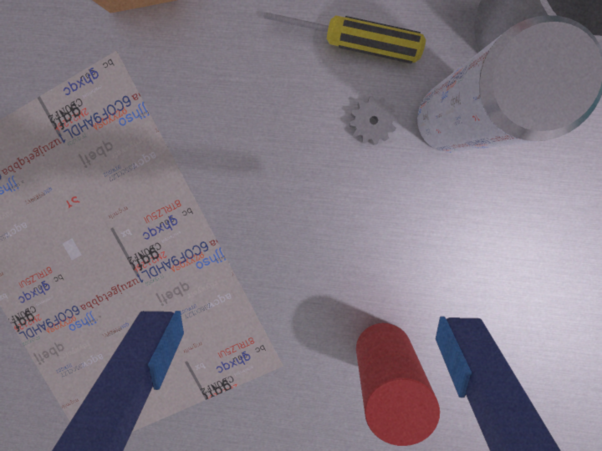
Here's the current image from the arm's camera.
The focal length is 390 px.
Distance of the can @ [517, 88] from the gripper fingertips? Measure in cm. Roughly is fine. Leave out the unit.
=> 13
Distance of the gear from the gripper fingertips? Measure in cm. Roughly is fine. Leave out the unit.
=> 19
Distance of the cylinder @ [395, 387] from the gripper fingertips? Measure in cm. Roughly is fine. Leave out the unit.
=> 12
